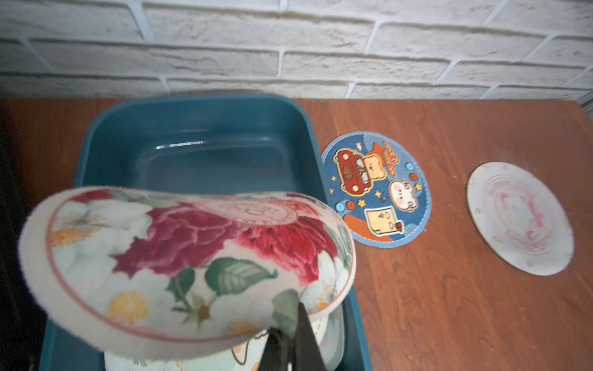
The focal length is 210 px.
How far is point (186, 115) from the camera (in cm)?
26.7
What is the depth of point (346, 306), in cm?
20.3
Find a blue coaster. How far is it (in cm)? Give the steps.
Location: (381, 201)
Edge pixels: (368, 132), (389, 248)
Span in pixels = sqrt((389 - 368)**2 + (248 - 132)**2) = 118 px
Physical span ~ 18.3 cm
Depth = focal length * physical span / span in pixels = 210 * 18.3 / 118 = 32.6 cm
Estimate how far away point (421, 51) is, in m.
0.339
